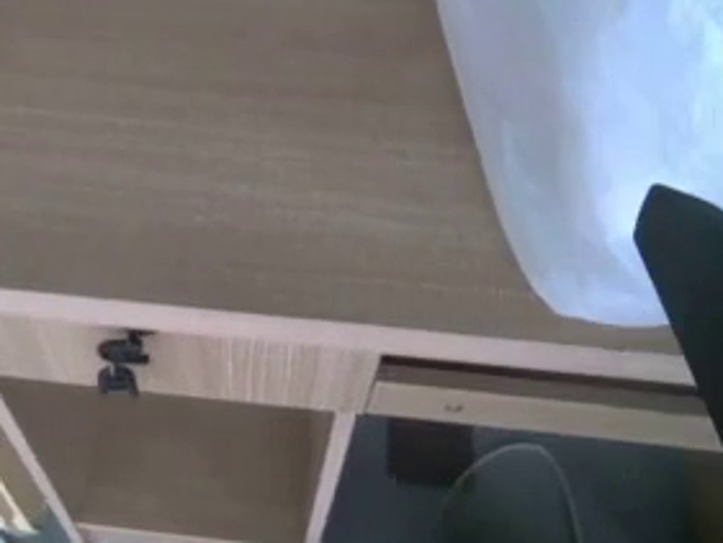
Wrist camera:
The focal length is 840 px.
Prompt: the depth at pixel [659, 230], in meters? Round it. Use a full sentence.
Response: The z-distance from the camera to pixel [659, 230] is 0.13 meters.

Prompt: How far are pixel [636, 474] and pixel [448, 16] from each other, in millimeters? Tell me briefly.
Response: Straight-line distance, pixel [636, 474] to pixel [448, 16]: 841 millimeters.

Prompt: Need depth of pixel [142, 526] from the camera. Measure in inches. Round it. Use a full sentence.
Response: In this image, the depth of pixel [142, 526] is roughly 37 inches.

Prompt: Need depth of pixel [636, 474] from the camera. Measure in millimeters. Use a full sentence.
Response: In this image, the depth of pixel [636, 474] is roughly 1177 millimeters.

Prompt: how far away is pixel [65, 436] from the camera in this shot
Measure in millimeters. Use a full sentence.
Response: Pixel [65, 436] has a depth from the camera of 823 millimeters.

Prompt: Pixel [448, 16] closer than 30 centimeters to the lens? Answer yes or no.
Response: No

